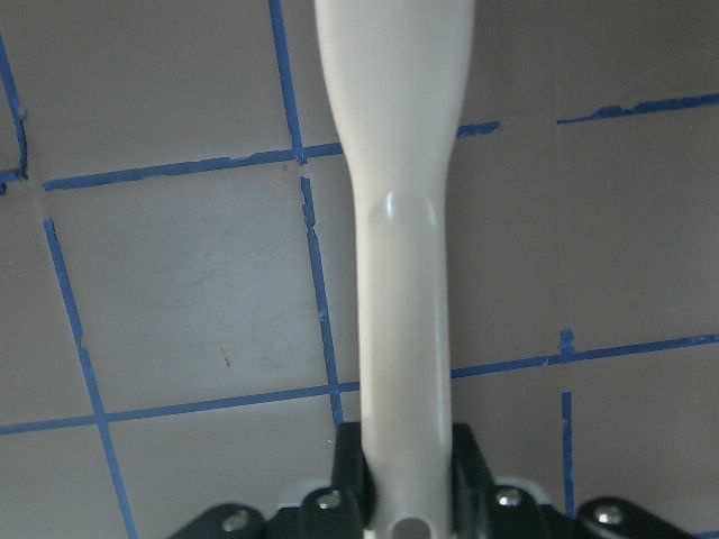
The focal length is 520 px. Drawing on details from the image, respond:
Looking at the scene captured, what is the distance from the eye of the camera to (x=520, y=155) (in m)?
0.48

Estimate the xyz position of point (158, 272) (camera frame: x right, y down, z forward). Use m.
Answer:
(-0.194, 0.001, 0.497)

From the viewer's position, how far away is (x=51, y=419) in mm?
532

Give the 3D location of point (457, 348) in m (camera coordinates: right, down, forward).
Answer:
(0.097, 0.078, 0.528)

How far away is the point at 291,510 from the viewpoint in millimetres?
123

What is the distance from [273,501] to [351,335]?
21.1 cm

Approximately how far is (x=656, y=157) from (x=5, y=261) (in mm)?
617

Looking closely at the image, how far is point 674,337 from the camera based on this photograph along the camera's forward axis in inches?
20.98

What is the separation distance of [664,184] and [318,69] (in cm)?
34.0

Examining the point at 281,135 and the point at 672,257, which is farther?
the point at 672,257

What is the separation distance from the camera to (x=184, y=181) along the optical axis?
1.562 ft

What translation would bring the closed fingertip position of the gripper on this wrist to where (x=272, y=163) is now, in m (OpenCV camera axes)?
(-0.095, -0.156, 0.315)

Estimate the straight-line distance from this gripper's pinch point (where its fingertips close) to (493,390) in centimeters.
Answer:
40.6

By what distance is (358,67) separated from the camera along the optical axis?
0.12 metres

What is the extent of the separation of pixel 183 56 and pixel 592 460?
1.891 feet

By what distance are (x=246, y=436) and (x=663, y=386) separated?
44.1 cm

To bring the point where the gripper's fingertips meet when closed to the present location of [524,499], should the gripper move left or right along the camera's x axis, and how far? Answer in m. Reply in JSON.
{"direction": "right", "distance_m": 0.022}

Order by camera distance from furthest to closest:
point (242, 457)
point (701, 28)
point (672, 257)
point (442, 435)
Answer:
point (242, 457) → point (672, 257) → point (701, 28) → point (442, 435)

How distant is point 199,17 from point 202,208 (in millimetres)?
163

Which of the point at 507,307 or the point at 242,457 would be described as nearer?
the point at 507,307

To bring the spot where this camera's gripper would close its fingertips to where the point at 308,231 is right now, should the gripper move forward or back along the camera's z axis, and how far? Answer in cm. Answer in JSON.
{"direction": "forward", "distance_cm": 33.2}

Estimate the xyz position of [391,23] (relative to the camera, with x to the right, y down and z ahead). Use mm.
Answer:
(6, -55, 116)

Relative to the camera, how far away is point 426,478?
128 mm

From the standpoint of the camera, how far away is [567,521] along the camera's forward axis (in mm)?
114

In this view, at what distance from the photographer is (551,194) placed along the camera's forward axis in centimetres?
49.1

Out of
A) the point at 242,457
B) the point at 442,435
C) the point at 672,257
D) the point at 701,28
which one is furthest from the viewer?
the point at 242,457

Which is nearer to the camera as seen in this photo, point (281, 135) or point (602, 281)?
point (281, 135)
